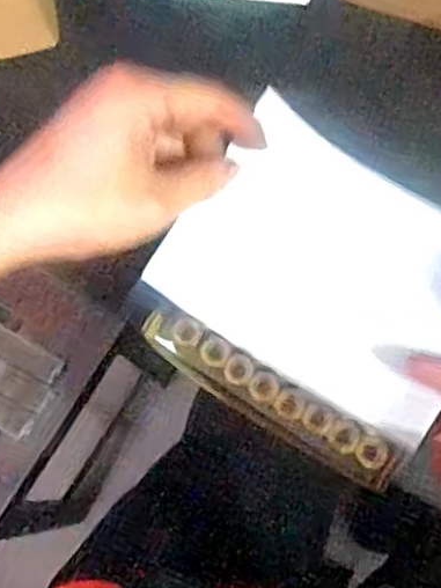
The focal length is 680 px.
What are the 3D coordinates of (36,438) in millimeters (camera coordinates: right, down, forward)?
(-169, 131, 648)

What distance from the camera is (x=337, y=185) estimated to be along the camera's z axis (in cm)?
33.1

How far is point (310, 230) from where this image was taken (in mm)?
331

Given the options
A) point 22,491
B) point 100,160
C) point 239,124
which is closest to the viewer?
point 100,160

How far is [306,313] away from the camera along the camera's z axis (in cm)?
32.7

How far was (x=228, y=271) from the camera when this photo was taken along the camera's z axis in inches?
12.80

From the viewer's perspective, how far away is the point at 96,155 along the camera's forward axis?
27.7 centimetres

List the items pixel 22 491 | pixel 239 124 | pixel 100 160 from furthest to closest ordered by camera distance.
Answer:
pixel 22 491, pixel 239 124, pixel 100 160

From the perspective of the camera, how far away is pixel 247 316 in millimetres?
325

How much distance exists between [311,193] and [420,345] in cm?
8.9

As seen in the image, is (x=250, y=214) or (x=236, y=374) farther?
(x=236, y=374)

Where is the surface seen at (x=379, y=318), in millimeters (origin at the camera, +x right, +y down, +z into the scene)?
(76, 12, 324)

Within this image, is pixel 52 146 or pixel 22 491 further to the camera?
pixel 22 491

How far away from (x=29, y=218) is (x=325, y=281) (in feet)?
0.46

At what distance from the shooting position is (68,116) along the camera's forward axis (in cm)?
27.8

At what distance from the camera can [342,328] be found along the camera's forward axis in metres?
0.33

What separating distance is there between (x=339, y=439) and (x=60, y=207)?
0.20 m

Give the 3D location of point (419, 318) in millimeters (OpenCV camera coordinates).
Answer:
(94, 12, 320)

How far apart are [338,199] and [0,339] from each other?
454mm

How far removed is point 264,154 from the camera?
0.33m

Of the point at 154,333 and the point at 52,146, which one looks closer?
the point at 52,146
